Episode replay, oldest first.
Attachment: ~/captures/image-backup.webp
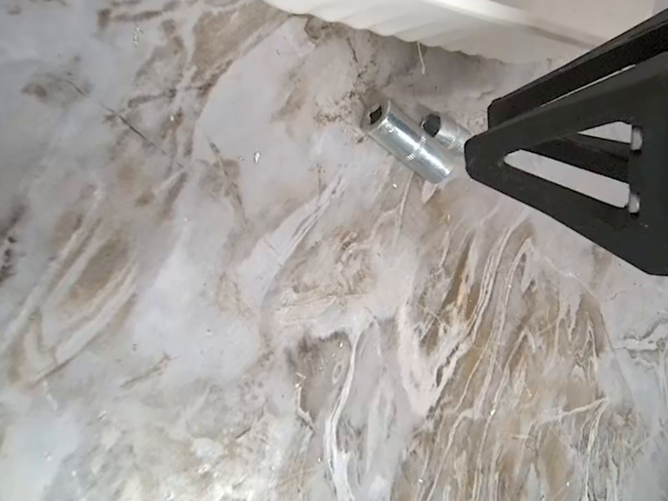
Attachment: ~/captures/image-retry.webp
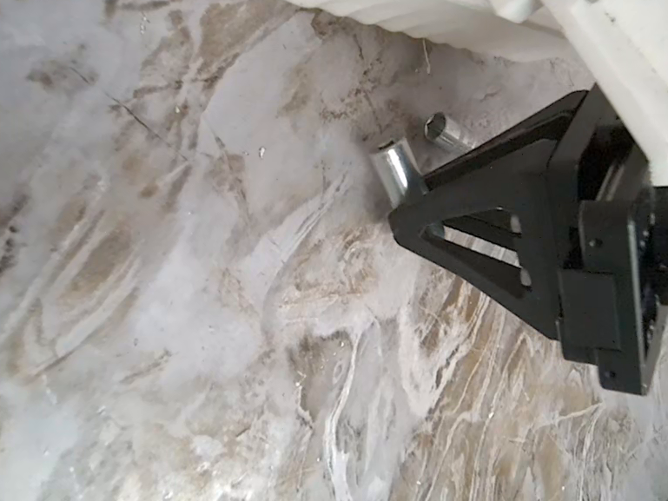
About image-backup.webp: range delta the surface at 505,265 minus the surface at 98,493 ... 0.14 m.
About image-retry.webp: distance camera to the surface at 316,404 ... 0.24 m.
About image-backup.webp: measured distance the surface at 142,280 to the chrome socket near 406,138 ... 0.13 m.
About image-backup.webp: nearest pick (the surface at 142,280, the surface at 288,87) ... The surface at 142,280.
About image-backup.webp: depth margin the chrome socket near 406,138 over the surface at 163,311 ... 0.06 m.
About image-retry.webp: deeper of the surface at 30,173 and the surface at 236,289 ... The surface at 236,289.
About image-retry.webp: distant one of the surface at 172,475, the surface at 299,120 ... The surface at 299,120.
